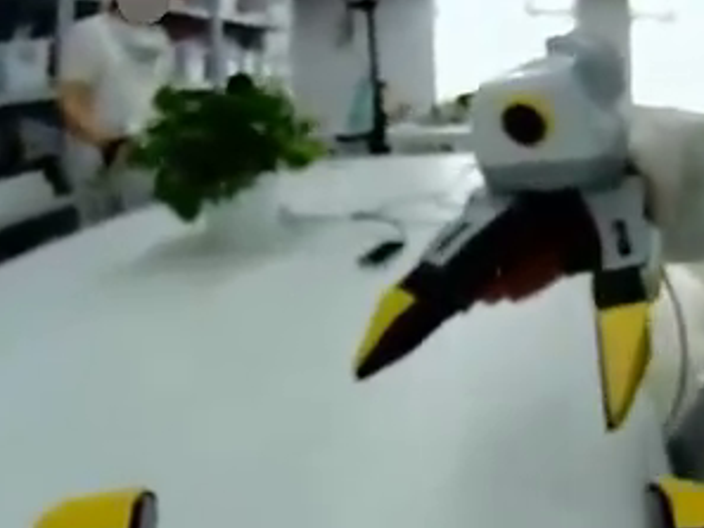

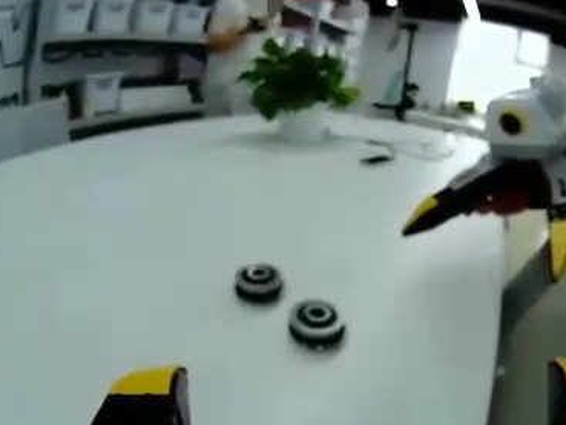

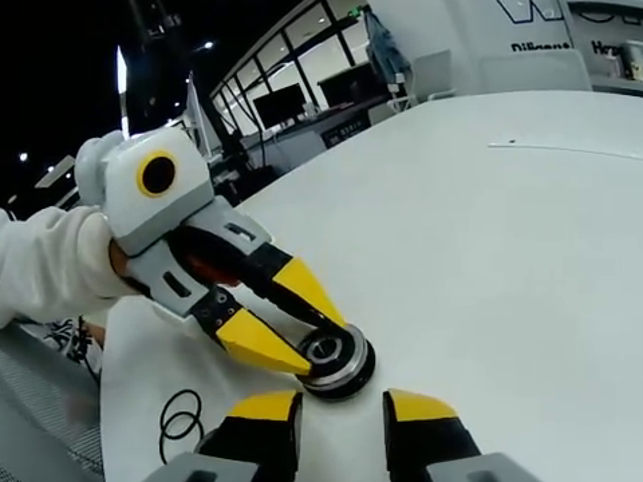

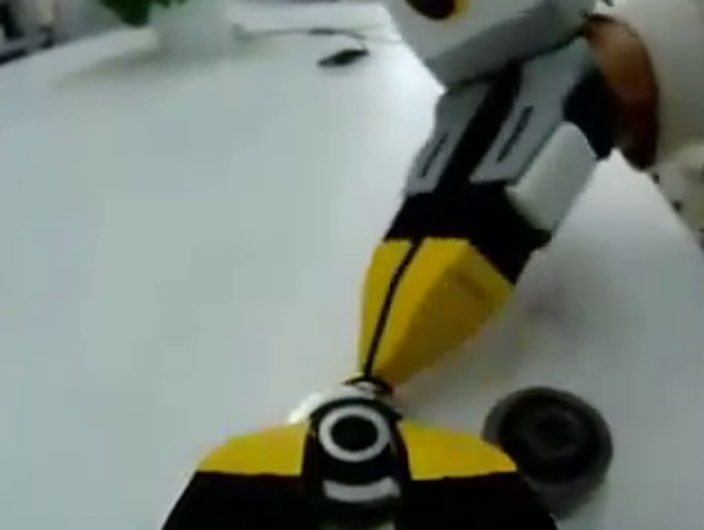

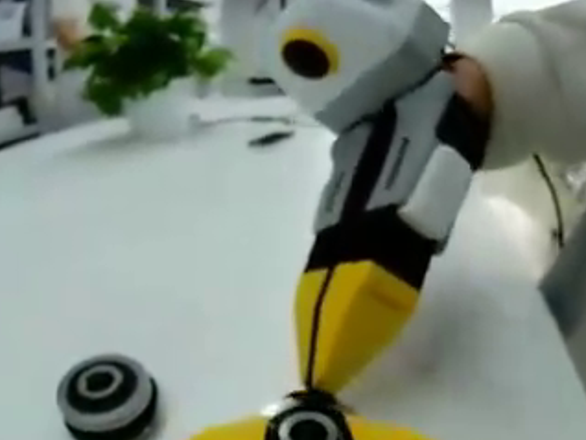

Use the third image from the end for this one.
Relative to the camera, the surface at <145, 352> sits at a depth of 25cm.
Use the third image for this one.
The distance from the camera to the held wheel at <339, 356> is 13cm.
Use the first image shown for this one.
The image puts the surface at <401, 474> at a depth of 32cm.
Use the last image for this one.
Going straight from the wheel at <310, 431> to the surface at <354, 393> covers 4cm.
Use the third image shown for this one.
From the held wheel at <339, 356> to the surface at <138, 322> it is 33cm.
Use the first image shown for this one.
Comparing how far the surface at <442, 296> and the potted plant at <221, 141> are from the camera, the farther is the potted plant at <221, 141>.
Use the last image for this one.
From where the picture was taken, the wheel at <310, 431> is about 12cm away.
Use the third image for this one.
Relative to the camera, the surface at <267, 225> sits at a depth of 41cm.
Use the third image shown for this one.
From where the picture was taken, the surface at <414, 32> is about 182cm away.
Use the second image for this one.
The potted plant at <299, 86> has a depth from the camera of 87cm.
